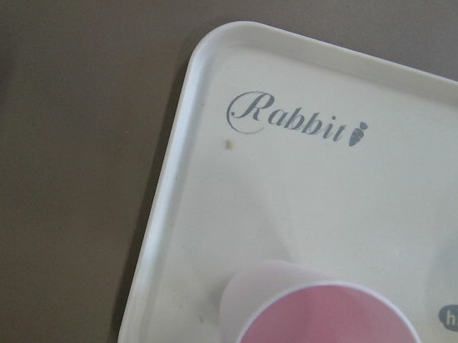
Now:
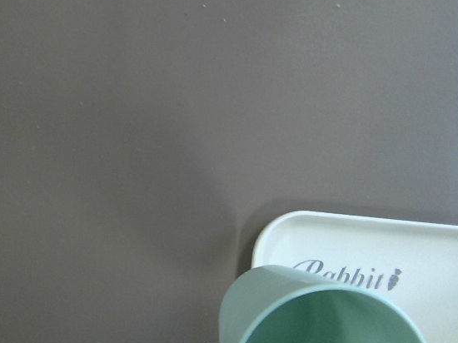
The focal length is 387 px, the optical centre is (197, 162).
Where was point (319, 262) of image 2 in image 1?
[269, 96]
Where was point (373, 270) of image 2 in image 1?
[334, 118]
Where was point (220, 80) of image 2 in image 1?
out of view
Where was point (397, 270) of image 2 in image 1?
[363, 125]
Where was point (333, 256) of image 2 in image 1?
[287, 93]
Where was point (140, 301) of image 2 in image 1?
[49, 101]
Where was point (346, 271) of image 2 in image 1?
[301, 113]
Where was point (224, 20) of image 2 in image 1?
out of view
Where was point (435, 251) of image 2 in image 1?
[412, 111]
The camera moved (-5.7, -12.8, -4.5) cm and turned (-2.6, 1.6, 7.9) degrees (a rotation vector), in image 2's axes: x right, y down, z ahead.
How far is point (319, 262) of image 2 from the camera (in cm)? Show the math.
In image 1: (269, 96)
Lens distortion: small
Corrected for the turn = (269, 96) rotated by (2.6, -1.6, -7.9) degrees = (248, 70)
Parallax in y = 70 - 262 = -192 px
Pixels from centre = 70 - 162 = -92 px
Depth = (focal length * move down - pixels from centre * move ahead) / parallax = (387 * (-12.8) - (-92) * (-4.5)) / (-192) = (-4953.6 - 414) / (-192) = -5367.6 / (-192) = 28.0 cm
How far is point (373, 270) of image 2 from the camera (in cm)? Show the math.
In image 1: (334, 118)
Lens distortion: small
Corrected for the turn = (334, 118) rotated by (2.6, -1.6, -7.9) degrees = (314, 83)
Parallax in y = 83 - 270 = -187 px
Pixels from centre = 83 - 162 = -79 px
Depth = (focal length * move down - pixels from centre * move ahead) / parallax = (387 * (-12.8) - (-79) * (-4.5)) / (-187) = (-4953.6 - 355.5) / (-187) = -5309.1 / (-187) = 28.4 cm
